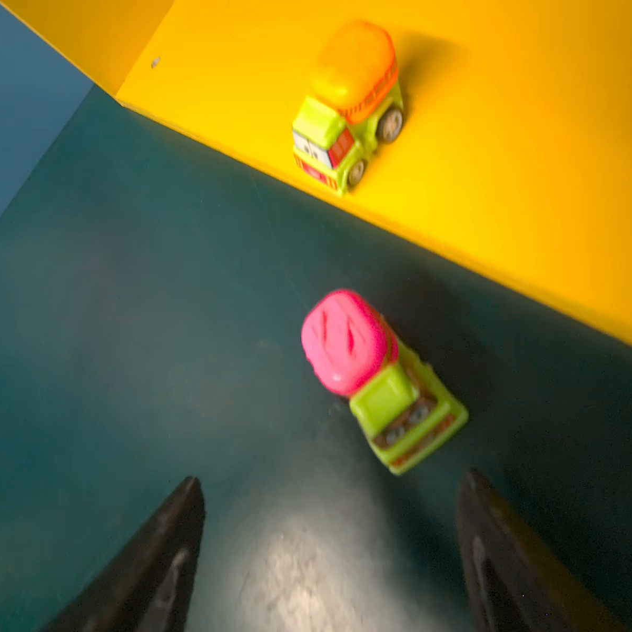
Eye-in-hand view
Is the gripper pointing at the orange-topped green car at (351, 108) tightly enough, meaning within 4 cm? Reply YES or NO.
NO.
